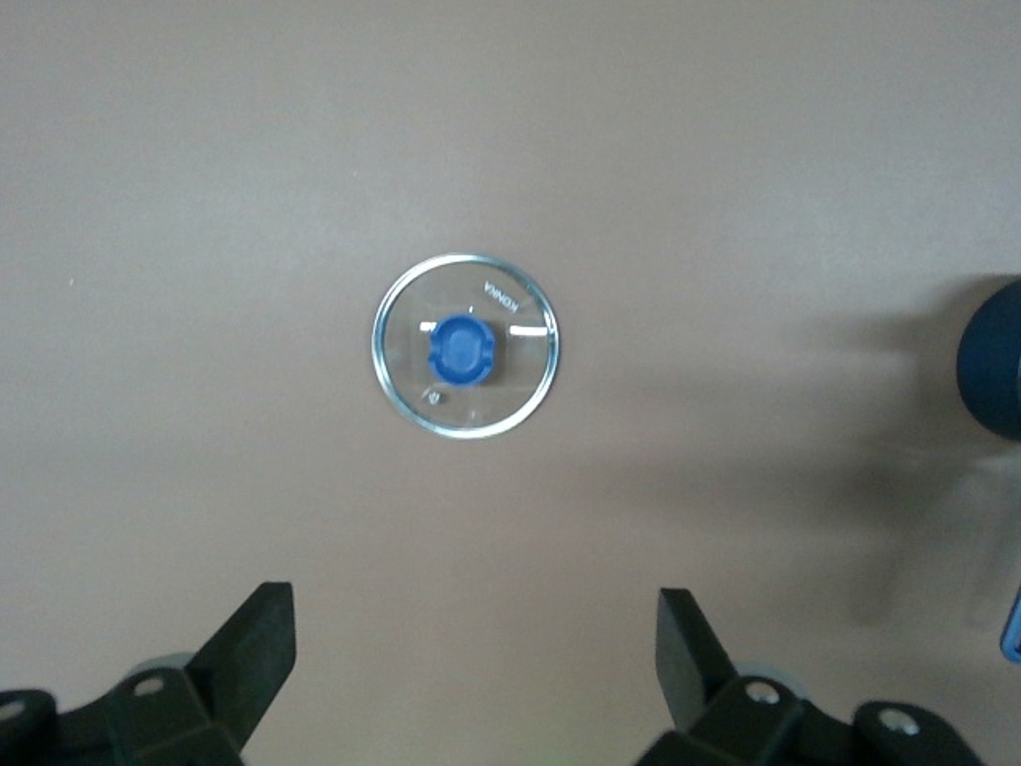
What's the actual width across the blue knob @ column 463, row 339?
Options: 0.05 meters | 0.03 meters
0.05 meters
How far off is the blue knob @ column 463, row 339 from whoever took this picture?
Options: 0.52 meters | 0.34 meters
0.52 meters
